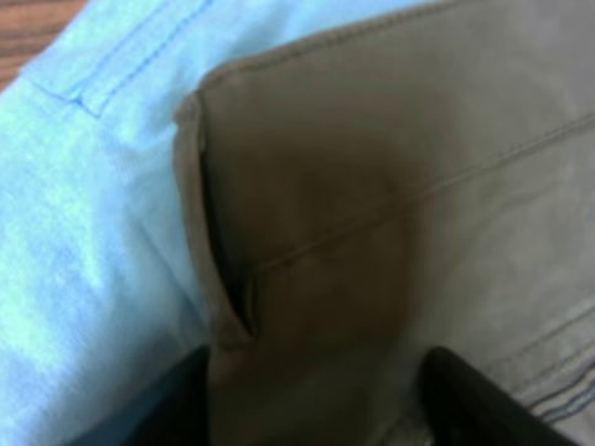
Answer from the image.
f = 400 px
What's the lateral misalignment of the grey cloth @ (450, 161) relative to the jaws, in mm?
33 millimetres right
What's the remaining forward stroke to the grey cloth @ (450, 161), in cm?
2.8 centimetres
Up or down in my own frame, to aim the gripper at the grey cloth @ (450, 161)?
up
